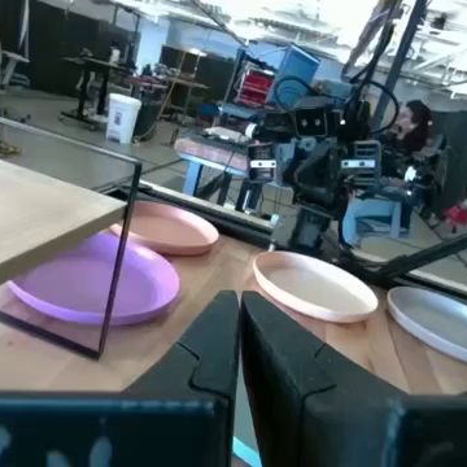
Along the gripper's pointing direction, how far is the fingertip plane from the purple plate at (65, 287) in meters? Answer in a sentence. The approach depth from the fingertips to the purple plate at (65, 287) is about 0.321 m.
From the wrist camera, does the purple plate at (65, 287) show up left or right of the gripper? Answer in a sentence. With respect to the fingers, the purple plate at (65, 287) is located on the left.
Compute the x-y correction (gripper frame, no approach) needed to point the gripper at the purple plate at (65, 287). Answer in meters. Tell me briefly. Shift 0.166 m to the left and 0.156 m down.
